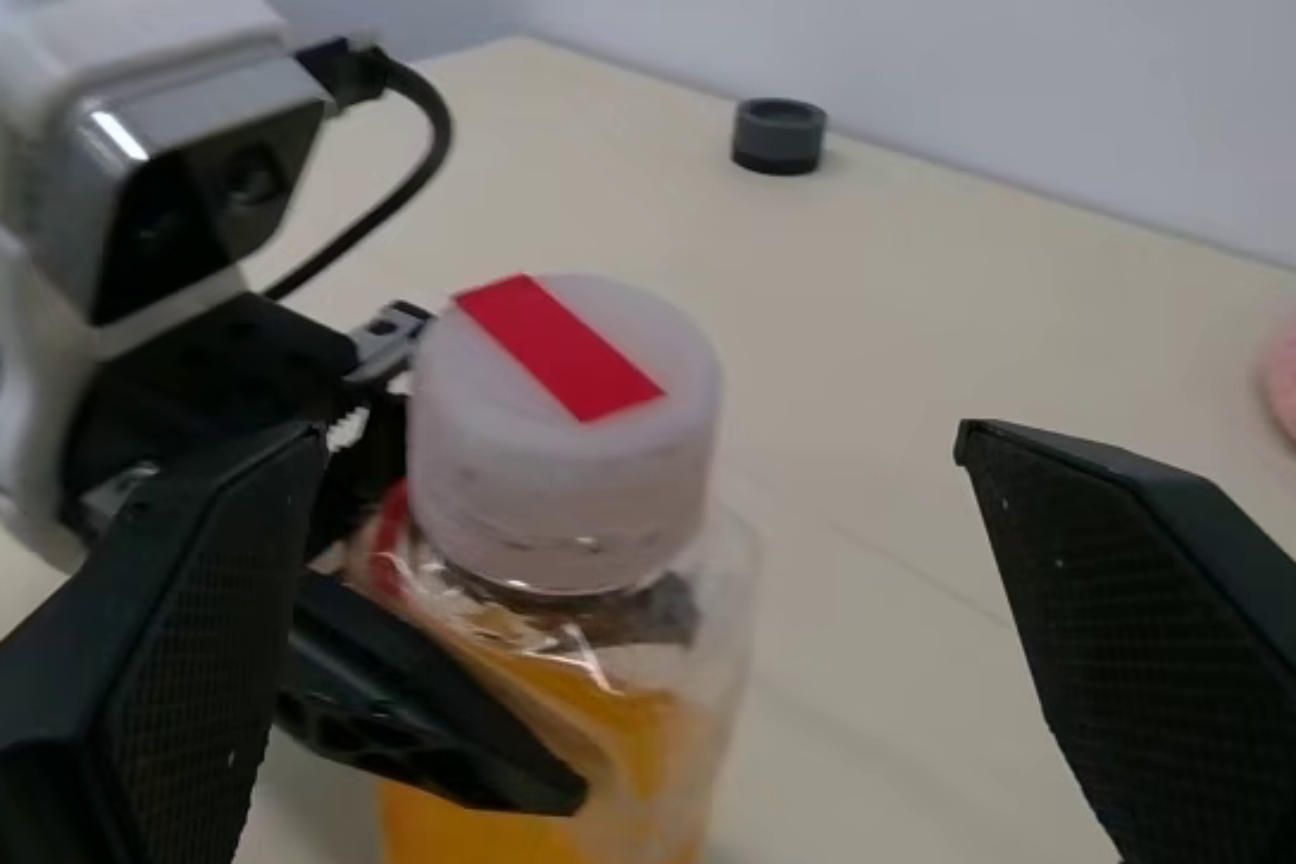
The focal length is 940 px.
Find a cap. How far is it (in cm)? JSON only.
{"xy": [563, 424], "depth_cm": 10.9}
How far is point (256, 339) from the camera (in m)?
0.17
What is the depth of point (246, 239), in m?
0.16
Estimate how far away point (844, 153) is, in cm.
66.2
